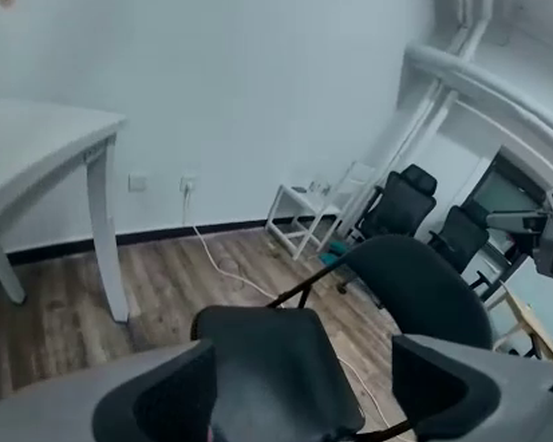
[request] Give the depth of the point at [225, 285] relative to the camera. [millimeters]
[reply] Approx. 1083 mm.
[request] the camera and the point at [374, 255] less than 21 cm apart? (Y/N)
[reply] N.
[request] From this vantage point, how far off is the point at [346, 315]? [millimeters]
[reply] Approx. 1231 mm.
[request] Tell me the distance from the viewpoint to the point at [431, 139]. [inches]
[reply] Approx. 68.2 in.
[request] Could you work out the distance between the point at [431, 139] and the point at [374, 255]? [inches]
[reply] Approx. 83.1 in.
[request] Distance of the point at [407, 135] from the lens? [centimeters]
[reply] Approx. 174.1 cm.
